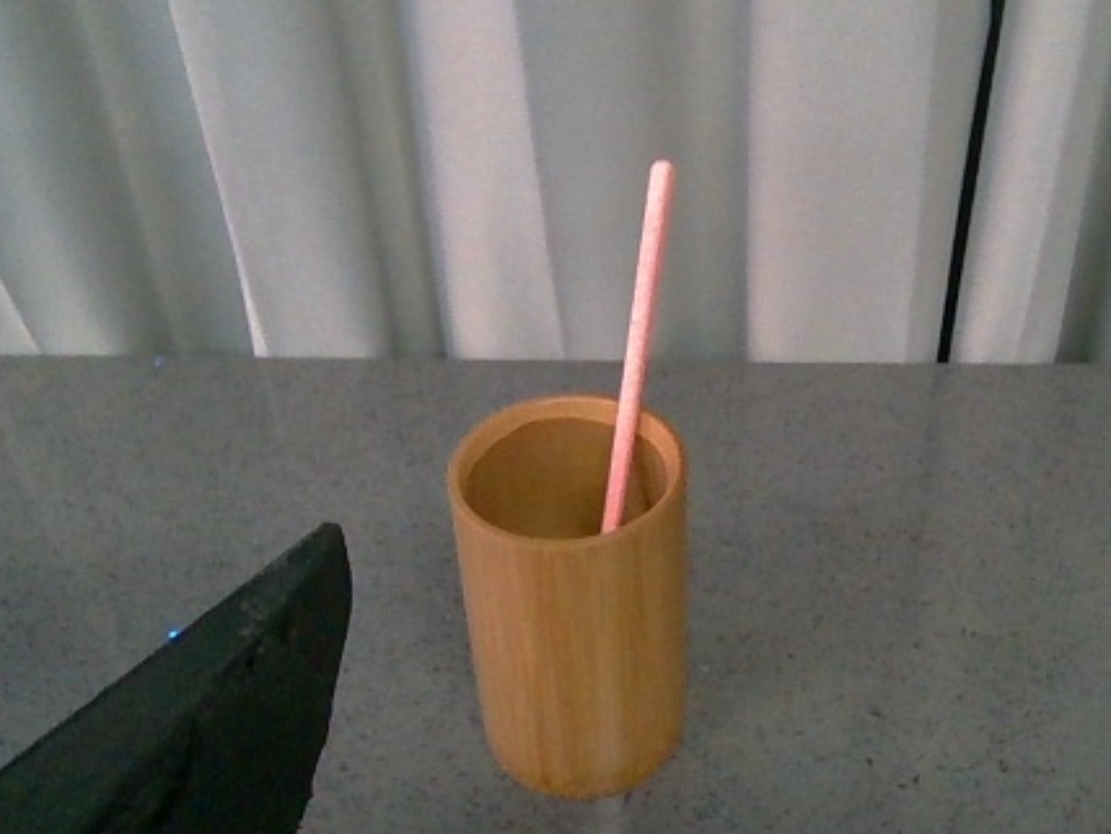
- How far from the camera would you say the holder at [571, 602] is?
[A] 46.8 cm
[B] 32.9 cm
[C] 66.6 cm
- [B] 32.9 cm
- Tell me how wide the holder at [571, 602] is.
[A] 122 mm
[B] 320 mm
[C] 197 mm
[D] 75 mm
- [D] 75 mm
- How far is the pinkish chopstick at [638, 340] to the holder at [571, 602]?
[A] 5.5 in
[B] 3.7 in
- [B] 3.7 in
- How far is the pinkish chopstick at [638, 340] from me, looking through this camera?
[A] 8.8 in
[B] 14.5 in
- [B] 14.5 in
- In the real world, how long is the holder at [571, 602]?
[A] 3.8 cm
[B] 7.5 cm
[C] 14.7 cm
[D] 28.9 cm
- [C] 14.7 cm
